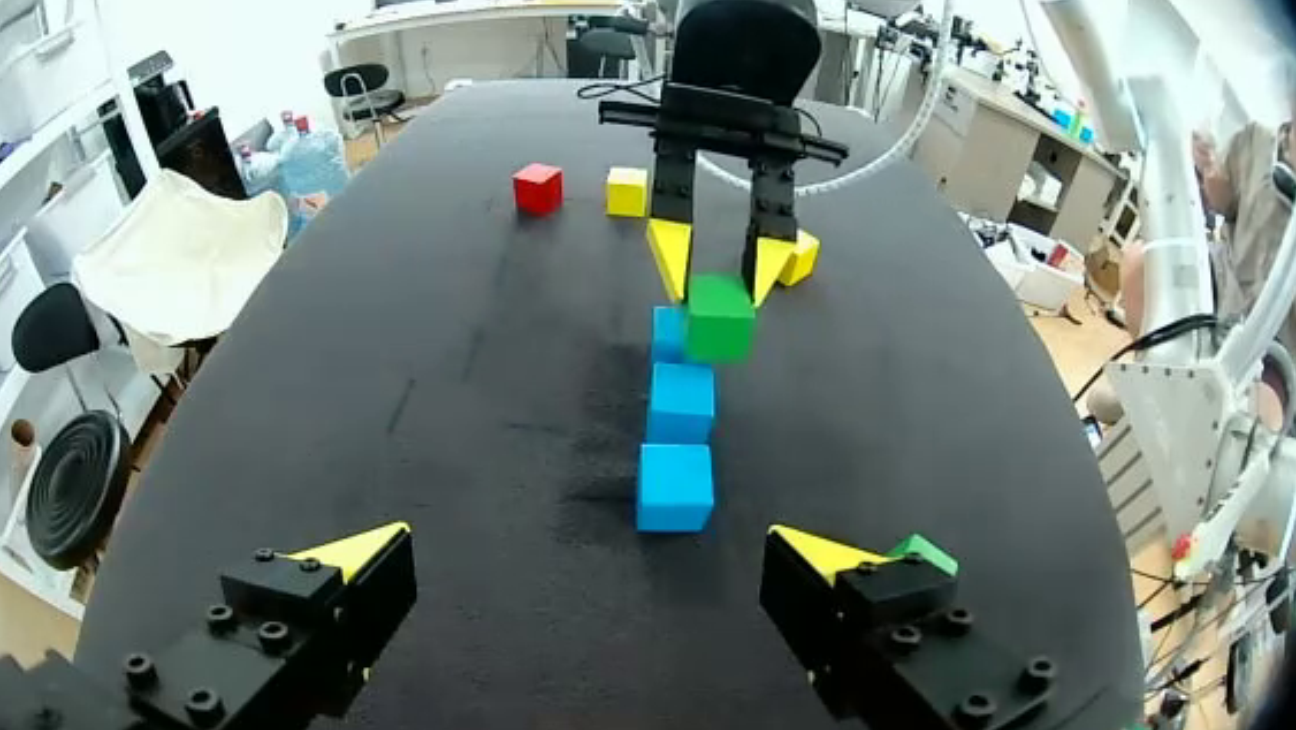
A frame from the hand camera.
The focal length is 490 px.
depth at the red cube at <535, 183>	37.4 centimetres
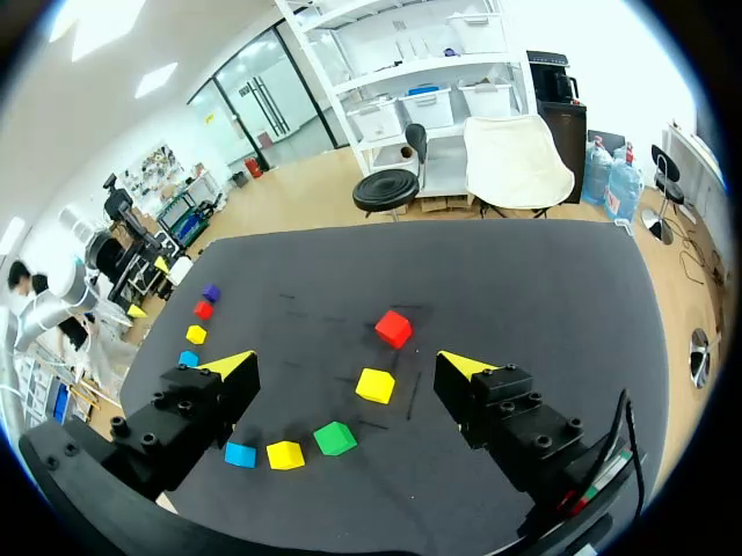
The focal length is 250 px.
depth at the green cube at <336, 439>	20.6 centimetres
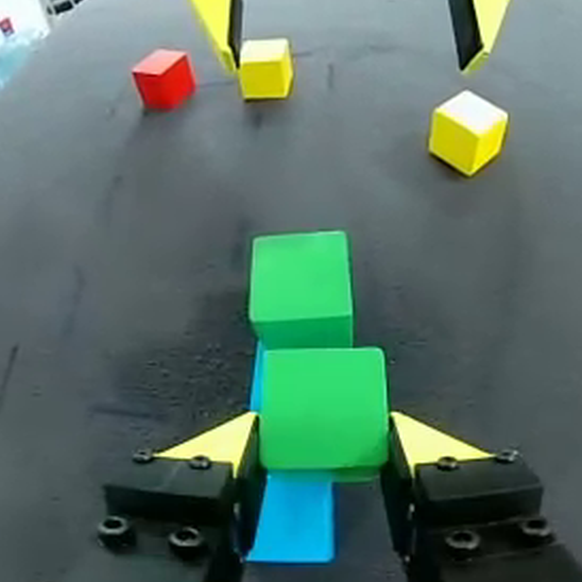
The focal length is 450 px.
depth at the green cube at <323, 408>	10.7 centimetres
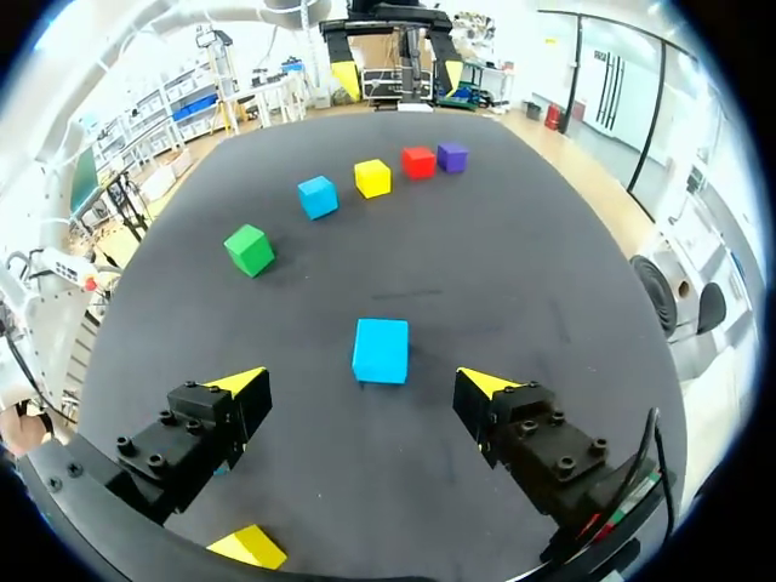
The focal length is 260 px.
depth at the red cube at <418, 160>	27.7 centimetres
